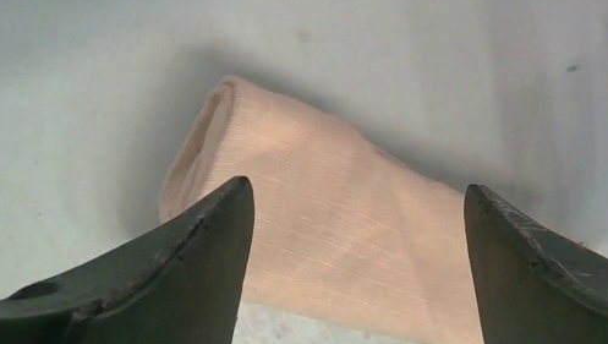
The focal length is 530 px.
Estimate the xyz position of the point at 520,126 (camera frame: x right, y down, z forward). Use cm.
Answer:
(13.5, -2.8, 31.4)

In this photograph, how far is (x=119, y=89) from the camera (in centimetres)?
20.7

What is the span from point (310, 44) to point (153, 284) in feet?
0.569

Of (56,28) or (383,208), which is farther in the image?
(383,208)

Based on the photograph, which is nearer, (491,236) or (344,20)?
(491,236)

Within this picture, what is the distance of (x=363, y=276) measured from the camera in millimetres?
243

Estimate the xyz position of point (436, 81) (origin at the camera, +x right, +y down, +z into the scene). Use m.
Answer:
(0.072, -0.049, 0.277)

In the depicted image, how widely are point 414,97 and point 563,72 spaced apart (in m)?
0.126

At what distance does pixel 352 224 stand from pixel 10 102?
139 mm

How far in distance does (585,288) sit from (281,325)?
0.659 feet

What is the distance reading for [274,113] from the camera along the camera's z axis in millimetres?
207

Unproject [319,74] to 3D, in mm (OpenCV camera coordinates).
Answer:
(8, -46, 244)

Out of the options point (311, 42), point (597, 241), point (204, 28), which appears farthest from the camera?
point (597, 241)

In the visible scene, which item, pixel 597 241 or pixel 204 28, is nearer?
pixel 204 28

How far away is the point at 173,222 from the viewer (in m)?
0.117

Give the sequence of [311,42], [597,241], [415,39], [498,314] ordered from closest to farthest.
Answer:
[498,314]
[311,42]
[415,39]
[597,241]

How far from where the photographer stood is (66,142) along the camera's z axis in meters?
0.202

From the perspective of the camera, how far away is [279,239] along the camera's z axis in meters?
0.219

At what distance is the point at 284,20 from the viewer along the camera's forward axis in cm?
23.1

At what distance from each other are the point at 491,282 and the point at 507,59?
218 millimetres

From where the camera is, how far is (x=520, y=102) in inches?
12.22

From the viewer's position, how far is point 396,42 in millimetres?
261

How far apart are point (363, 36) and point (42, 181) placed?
150mm
